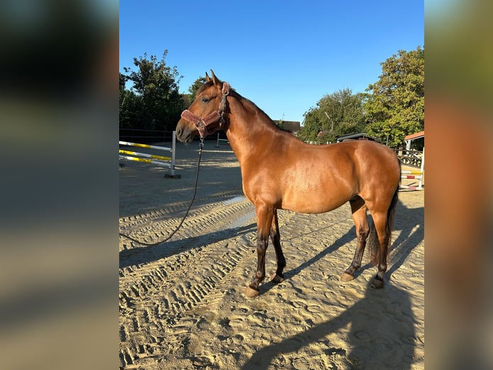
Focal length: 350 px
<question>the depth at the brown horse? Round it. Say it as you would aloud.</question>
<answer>two hundred sixty-eight centimetres</answer>
